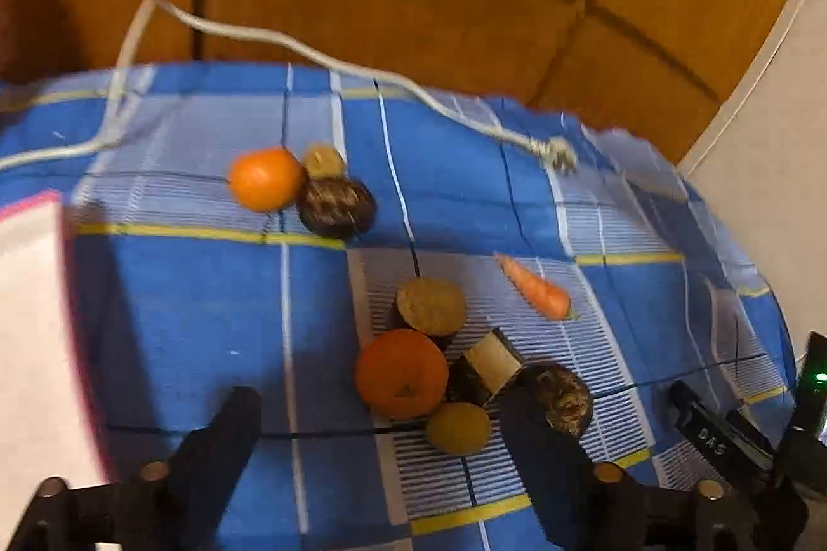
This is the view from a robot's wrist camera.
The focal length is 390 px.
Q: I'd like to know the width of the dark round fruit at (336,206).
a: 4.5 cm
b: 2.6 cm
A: a
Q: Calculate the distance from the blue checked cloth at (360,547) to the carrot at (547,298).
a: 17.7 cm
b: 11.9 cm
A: a
